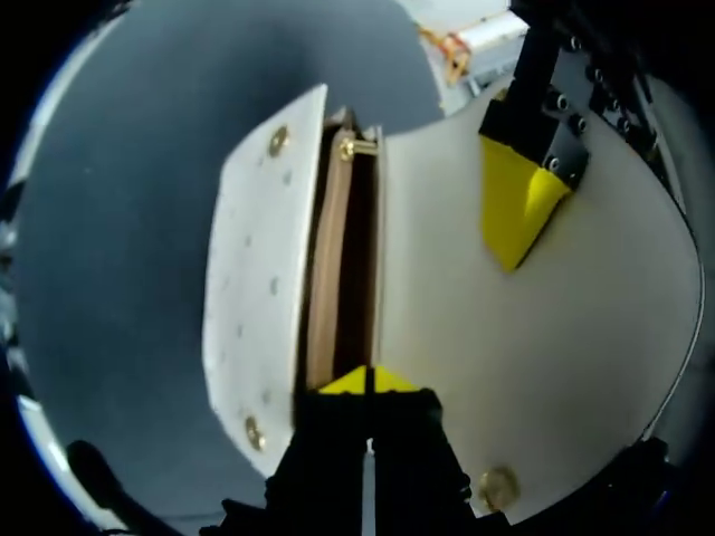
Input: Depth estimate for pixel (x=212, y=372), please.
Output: Roughly 14.8 cm from the viewpoint.
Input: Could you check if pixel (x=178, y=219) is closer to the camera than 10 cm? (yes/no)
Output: no
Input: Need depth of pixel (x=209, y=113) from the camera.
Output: Looks like 15.2 cm.
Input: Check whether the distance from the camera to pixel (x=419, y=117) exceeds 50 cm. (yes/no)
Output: no
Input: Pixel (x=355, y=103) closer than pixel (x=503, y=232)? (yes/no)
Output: no
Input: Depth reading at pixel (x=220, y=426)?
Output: Looks like 15.8 cm.
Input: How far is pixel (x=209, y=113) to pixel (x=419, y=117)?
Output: About 33.7 cm.
